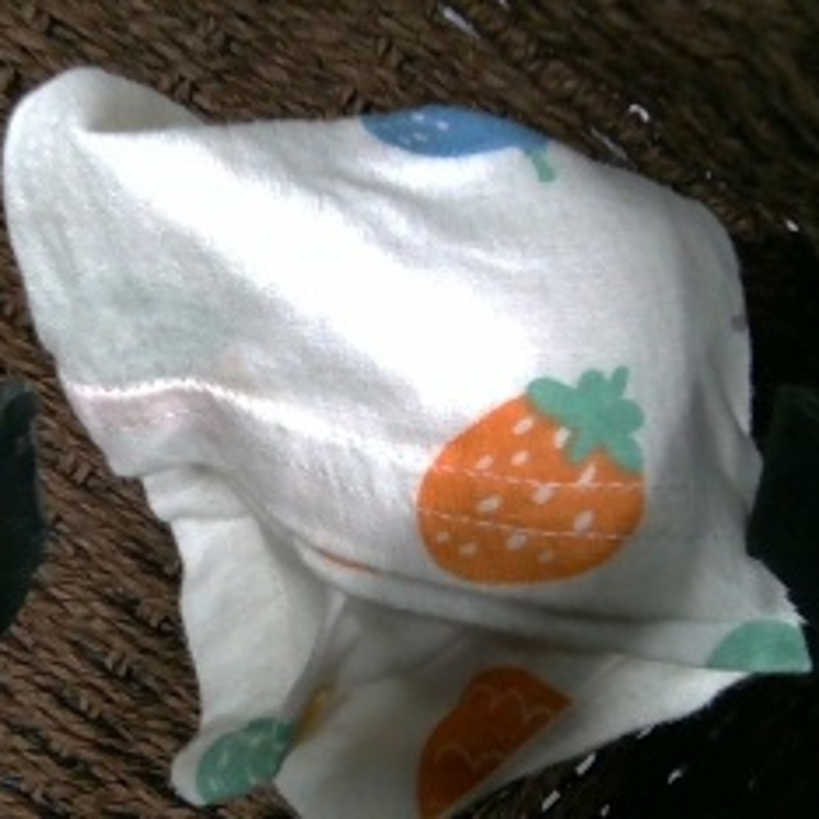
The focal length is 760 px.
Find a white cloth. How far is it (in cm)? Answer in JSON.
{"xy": [386, 348], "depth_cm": 8.9}
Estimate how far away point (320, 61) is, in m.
0.133
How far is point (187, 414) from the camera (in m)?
0.094
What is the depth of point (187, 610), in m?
0.121
